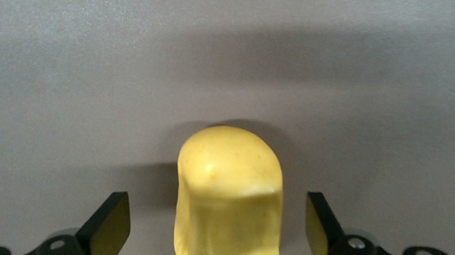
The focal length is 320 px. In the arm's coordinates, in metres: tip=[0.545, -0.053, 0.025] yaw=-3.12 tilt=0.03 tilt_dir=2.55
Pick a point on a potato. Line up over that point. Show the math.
Potato: pixel (229, 206)
Spot straight below the gripper: (218, 214)
Gap right in the image ≈ 0.005 m
Gap up in the image ≈ 0.013 m
Image right, in the arm's axes = (cos(yaw), sin(yaw)) = (cos(-3.12), sin(-3.12)) = (-1.000, -0.022)
Image up, in the arm's axes = (-sin(yaw), cos(yaw)) = (0.022, -1.000)
Move = gap right × image right + gap up × image up = 0.005 × (-1.000, -0.022) + 0.013 × (0.022, -1.000) = (-0.005, -0.013) m
New position = tip + move = (0.545, -0.053) + (-0.005, -0.013) = (0.540, -0.066) m
Distance to move = √((-0.005)² + (-0.013)²) = 0.014 m
Lined up before the move (within 0.02 m)? 0.014 < 0.02, so yes
